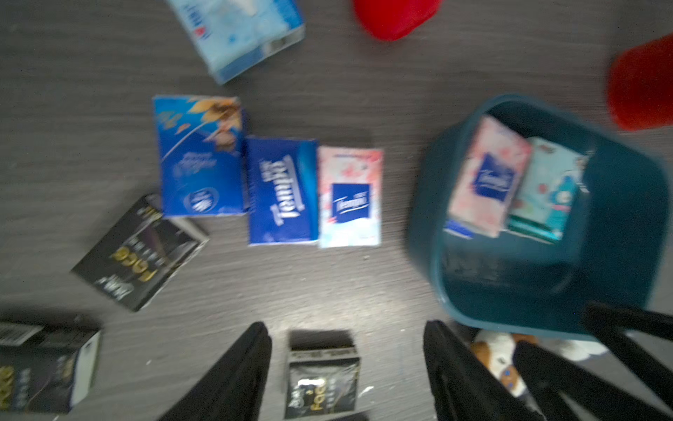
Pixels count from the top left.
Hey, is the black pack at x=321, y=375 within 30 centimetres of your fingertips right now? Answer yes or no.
Yes.
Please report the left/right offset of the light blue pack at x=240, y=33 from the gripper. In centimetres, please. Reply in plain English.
I need to move sideways to line up with the light blue pack at x=240, y=33, and the move is 6.8 centimetres left.
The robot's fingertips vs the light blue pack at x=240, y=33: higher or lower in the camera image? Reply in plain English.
In the camera image, the robot's fingertips appear lower than the light blue pack at x=240, y=33.
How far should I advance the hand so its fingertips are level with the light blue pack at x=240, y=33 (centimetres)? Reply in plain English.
The approach depth from the fingertips to the light blue pack at x=240, y=33 is about 12.6 centimetres.
